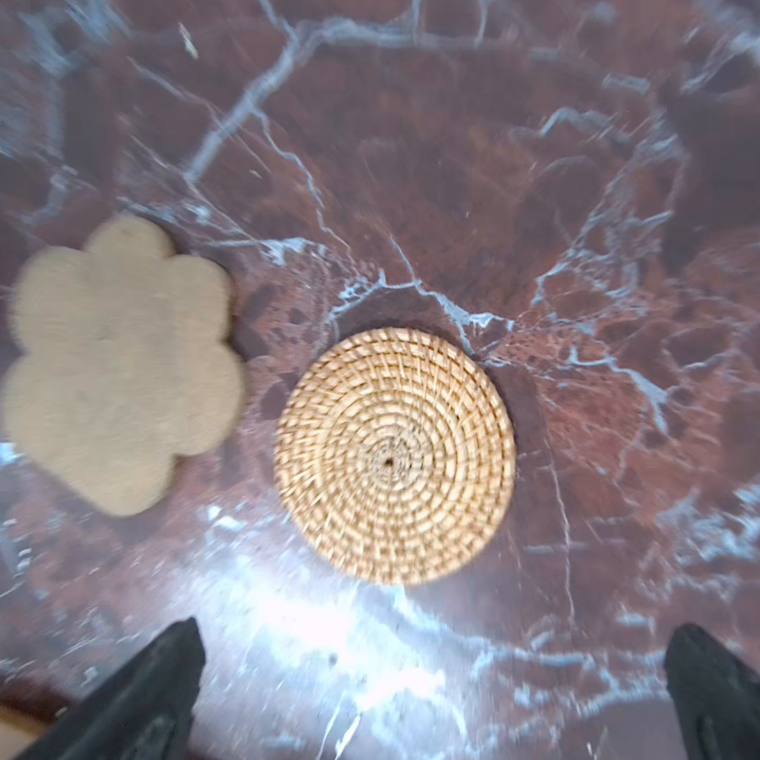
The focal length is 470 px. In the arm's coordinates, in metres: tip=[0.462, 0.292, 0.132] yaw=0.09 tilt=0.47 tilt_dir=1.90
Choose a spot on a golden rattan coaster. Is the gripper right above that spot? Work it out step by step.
Golden rattan coaster: at (394, 453)
Spot straight below the gripper: (452, 494)
Error right in the image ~ -0.025 m
Error up in the image ~ 0.016 m
Image right, in the arm's axes = (cos(yaw), sin(yaw)) = (cos(0.09), sin(0.09)) = (0.996, 0.090)
Image up, in the arm's axes = (-sin(yaw), cos(yaw)) = (-0.090, 0.996)
Move = error right * image right + error up * image up = -0.025 * (0.996, 0.090) + 0.016 * (-0.090, 0.996) = (-0.026, 0.014) m
New position = tip + move = (0.462, 0.292) + (-0.026, 0.014) = (0.436, 0.306) m
Length of the move = sqrt((-0.026)**2 + 0.014**2) = 0.030 m
Lined up (within 0.02 m)? 0.030 >= 0.02, so no
